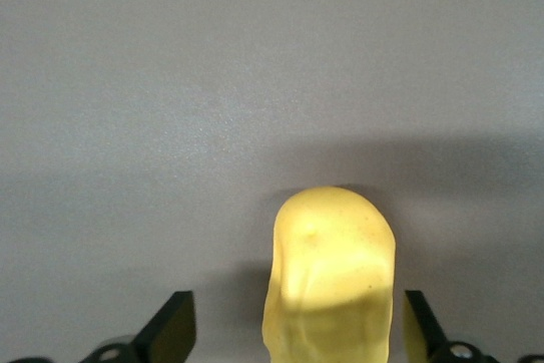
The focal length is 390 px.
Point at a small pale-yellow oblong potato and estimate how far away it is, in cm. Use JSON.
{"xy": [328, 304], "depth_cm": 14.6}
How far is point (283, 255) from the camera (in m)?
0.153
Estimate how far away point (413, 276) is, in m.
0.192
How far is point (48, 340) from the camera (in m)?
0.204
